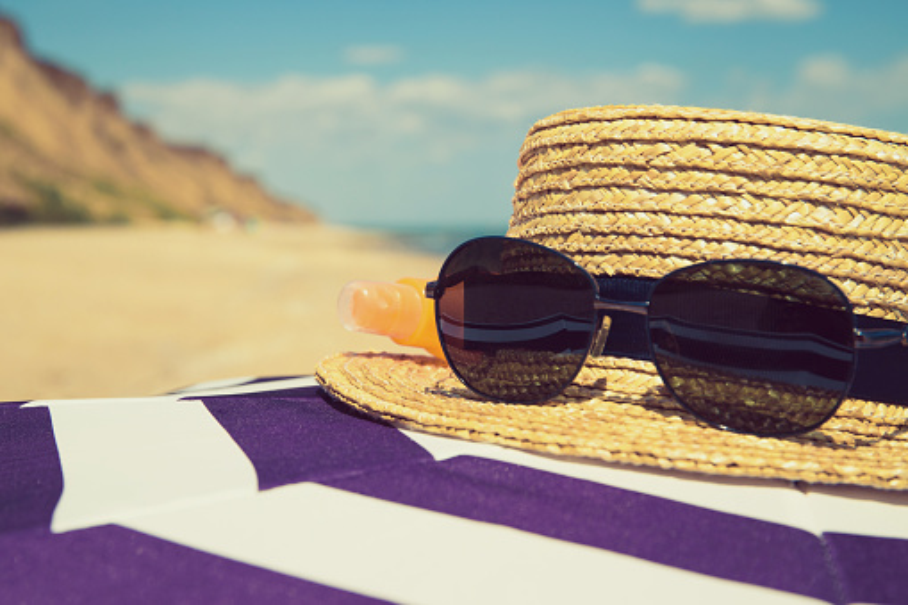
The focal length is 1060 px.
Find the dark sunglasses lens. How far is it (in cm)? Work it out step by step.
Location: (753, 345)
Endpoints: (650, 313), (851, 373)
Span in pixels = √((851 − 650)² + (373 − 313)²) = 210 px
Real span ≈ 5.6 cm
Distance from the camera = focal length × real span ÷ span in pixels = 1060 × 5.6 ÷ 210 = 28.3 cm
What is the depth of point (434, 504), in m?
0.238
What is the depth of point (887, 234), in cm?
28.6
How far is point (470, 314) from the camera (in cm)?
32.2
